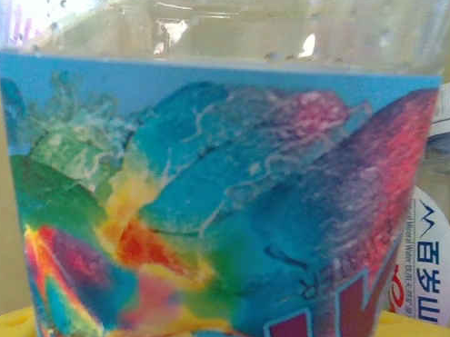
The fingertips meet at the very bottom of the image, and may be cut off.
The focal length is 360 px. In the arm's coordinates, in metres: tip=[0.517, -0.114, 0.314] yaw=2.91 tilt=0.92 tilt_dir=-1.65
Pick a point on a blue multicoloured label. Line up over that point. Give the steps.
Blue multicoloured label: at (215, 223)
Going straight down, the gripper lands at: (195, 321)
Offset right in the image ≈ 0.012 m
Offset up in the image ≈ 0.009 m
Image right, in the arm's axes = (cos(yaw), sin(yaw)) = (cos(2.91), sin(2.91)) = (-0.973, 0.230)
Image up, in the arm's axes = (-sin(yaw), cos(yaw)) = (-0.230, -0.973)
Move = offset right × image right + offset up × image up = 0.012 × (-0.973, 0.230) + 0.009 × (-0.230, -0.973) = (-0.014, -0.006) m
Target = tip + move = (0.517, -0.114) + (-0.014, -0.006) = (0.503, -0.120) m
Distance to move = √((-0.014)² + (-0.006)²) = 0.015 m
Lined up before moving (within 0.02 m)? 0.015 < 0.02, so yes
